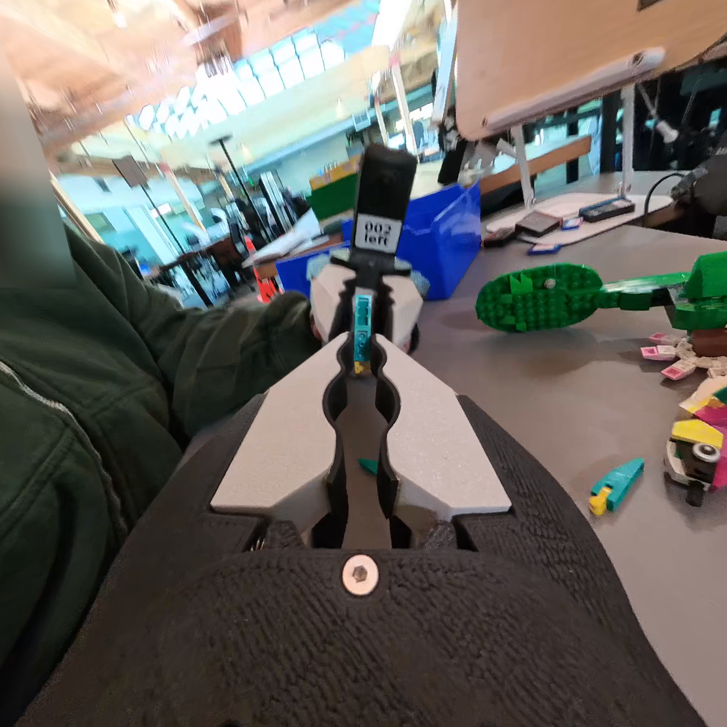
[INFO] depth of point (292, 361) (inches): 13
[INFO] camera range to point (610, 316) (inches): 10
[INFO] point (550, 384) vs point (15, 566) nearer: point (15, 566)
